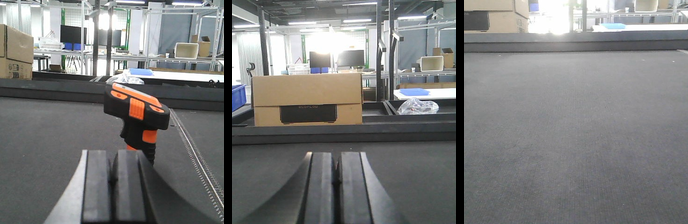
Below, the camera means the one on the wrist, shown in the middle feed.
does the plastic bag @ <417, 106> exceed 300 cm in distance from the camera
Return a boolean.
false

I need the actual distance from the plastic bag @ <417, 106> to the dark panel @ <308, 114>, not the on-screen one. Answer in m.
approx. 1.005 m

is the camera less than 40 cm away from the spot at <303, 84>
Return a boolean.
false

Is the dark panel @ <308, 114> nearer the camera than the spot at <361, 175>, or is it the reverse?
the spot at <361, 175>

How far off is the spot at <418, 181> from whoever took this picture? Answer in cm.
approx. 68.5 cm

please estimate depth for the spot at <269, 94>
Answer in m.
approx. 0.977 m

